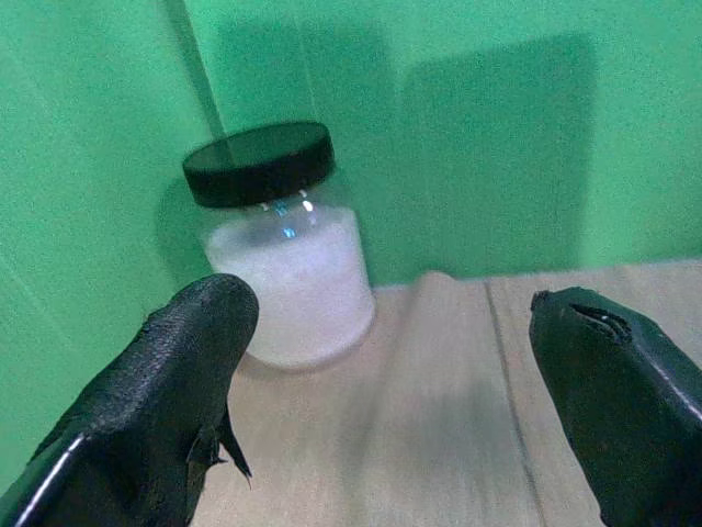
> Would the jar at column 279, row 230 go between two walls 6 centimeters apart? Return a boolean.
false
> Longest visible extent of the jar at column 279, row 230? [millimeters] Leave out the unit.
172
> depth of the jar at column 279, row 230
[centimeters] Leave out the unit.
28.4
